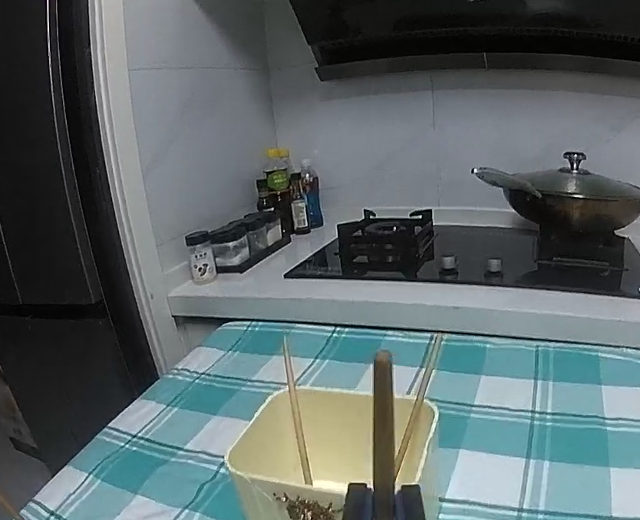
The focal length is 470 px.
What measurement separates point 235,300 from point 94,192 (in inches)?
15.17

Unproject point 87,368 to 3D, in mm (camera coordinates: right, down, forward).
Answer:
(-643, 259, 1154)

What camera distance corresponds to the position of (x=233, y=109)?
1231 mm

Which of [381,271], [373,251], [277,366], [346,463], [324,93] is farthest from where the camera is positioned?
[324,93]

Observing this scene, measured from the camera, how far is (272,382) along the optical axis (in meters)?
0.700

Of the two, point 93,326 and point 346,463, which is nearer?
point 346,463

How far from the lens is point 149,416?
0.657 m

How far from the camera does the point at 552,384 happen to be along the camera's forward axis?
582mm

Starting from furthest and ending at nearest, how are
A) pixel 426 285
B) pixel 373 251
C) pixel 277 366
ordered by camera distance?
pixel 373 251, pixel 426 285, pixel 277 366

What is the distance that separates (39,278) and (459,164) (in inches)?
46.71

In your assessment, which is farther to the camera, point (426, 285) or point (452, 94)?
point (452, 94)

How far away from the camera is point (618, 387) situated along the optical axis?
1.792 ft

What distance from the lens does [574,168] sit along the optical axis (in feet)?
2.871

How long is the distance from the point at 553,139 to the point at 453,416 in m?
0.884

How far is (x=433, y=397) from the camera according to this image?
597mm

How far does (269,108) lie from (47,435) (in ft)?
4.559

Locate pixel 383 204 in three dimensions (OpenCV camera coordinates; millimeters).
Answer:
(181, -166, 1372)

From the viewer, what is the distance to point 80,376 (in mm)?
1191

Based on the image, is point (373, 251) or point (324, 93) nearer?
point (373, 251)

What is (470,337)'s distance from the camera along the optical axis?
736 millimetres

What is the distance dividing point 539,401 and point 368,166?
3.066ft

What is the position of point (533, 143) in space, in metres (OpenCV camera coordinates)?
(0.545, -0.335, 1.136)

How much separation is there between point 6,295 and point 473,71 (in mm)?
1519
